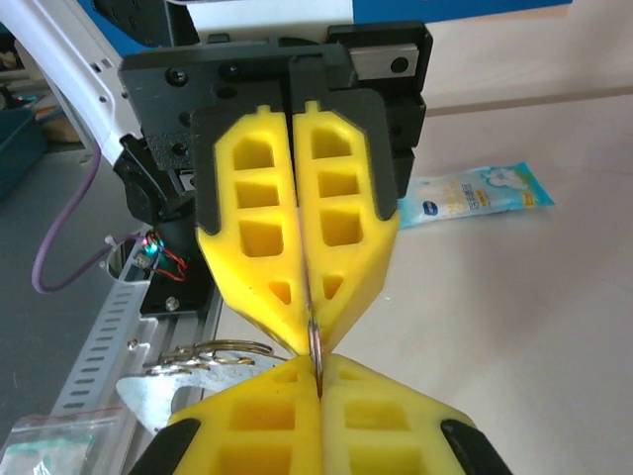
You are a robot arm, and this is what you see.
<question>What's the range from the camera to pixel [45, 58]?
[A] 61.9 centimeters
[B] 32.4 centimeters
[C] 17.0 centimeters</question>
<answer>B</answer>
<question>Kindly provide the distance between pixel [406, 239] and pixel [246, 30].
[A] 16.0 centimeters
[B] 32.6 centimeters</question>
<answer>B</answer>
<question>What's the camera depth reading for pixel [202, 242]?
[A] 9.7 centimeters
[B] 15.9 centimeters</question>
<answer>A</answer>
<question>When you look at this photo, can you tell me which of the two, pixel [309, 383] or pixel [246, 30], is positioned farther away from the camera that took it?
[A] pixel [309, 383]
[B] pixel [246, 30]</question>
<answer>B</answer>
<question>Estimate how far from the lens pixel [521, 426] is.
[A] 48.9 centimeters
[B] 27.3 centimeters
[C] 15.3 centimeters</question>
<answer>B</answer>
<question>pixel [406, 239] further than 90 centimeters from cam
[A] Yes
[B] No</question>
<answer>B</answer>
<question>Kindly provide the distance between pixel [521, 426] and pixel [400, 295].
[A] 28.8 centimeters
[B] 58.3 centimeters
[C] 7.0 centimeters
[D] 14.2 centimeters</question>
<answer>D</answer>
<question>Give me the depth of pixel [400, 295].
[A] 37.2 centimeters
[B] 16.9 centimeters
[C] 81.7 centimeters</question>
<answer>A</answer>
